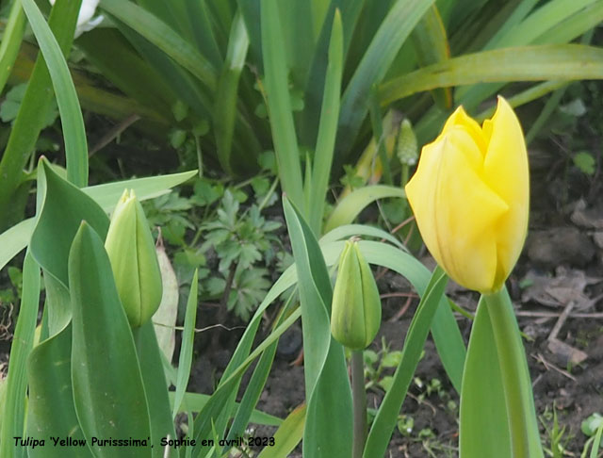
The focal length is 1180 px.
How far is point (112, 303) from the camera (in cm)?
44.1
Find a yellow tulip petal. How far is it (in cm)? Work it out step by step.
Position in the image: (508, 184)
Edge pixels: (500, 97), (500, 284)
Size in pixels = 284 - 97 = 187 px
Actual size ≈ 6.3 cm
Depth = focal length * actual size / size in pixels = 1180 * 6.3 / 187 = 39.8 cm
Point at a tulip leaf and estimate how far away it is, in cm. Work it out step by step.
Position in the image: (103, 351)
Edge pixels: (82, 223), (122, 455)
Size in pixels = sqrt((122 - 82)^2 + (455 - 223)^2) = 235 px
Actual size ≈ 9.1 cm
Depth = focal length * actual size / size in pixels = 1180 * 9.1 / 235 = 45.7 cm
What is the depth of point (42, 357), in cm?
47.2
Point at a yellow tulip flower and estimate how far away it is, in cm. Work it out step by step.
Position in the image: (473, 197)
Edge pixels: (471, 287), (499, 97)
Size in pixels = sqrt((499 - 471)^2 + (287 - 97)^2) = 192 px
Actual size ≈ 6.5 cm
Depth = focal length * actual size / size in pixels = 1180 * 6.5 / 192 = 39.9 cm
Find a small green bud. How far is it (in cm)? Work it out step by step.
Position in the image: (134, 260)
Edge pixels: (123, 192), (143, 323)
Size in pixels = sqrt((143 - 123)^2 + (323 - 192)^2) = 133 px
Actual size ≈ 5.1 cm
Depth = focal length * actual size / size in pixels = 1180 * 5.1 / 133 = 45.2 cm
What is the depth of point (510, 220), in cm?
39.9
